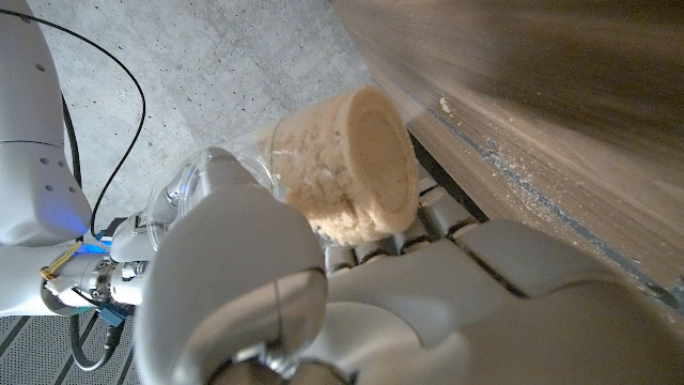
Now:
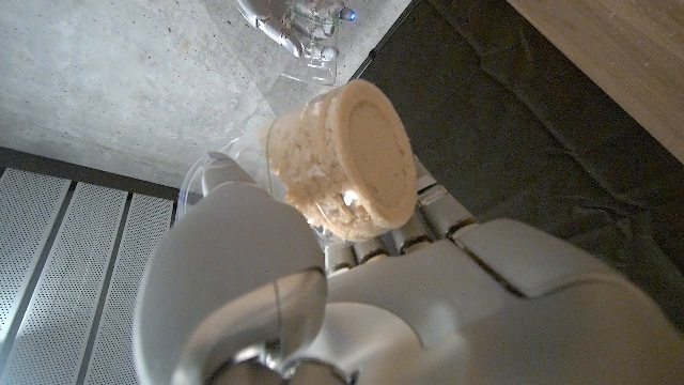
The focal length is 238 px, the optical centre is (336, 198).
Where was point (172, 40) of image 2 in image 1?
[150, 152]
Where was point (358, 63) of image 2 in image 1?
hidden
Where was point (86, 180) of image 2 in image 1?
out of view
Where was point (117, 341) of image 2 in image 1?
out of view
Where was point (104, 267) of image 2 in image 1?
out of view
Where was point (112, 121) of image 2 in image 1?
hidden
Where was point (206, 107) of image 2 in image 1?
hidden
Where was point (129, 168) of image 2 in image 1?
hidden
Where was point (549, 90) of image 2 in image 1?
hidden
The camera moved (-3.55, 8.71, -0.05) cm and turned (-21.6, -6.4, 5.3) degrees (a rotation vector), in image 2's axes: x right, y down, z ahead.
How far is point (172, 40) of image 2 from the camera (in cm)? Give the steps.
Same point in image 1: (150, 152)
Lens distortion: small, but non-square pixels can throw off triangulation
Depth ≈ 81.0 cm
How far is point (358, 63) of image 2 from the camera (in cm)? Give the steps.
Same point in image 1: hidden, so can't triangulate
Depth ≈ 94.5 cm
